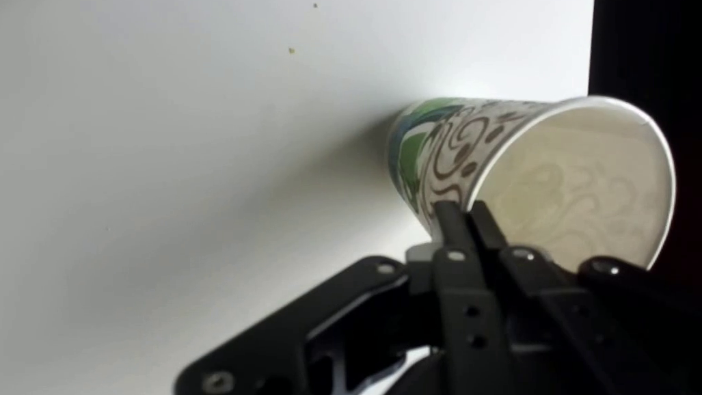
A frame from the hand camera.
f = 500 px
What is the distance between the camera and pixel column 294, row 197, in centimetres?
Answer:
25.4cm
camera to pixel column 194, row 158 distance pls
I need it in centimetres.
Answer:
22.8cm
Could you check if pixel column 463, row 348 is closer to the camera than 20cm?
Answer:
Yes
How far from pixel column 194, row 158 is pixel column 463, row 348, in centimetres?
Answer:
17.2cm
Pixel column 556, row 203 closer than 40cm to the lens?
Answer:
Yes
Is pixel column 71, row 262 less than 50cm away from where the picture was taken?
Answer:
Yes
Determine whether pixel column 33, row 132 or pixel column 21, row 385 is closer to the camera.
Answer:
Pixel column 33, row 132
So how far is pixel column 33, row 132 from pixel column 294, row 197, in centimetres?
Answer:
11.3cm
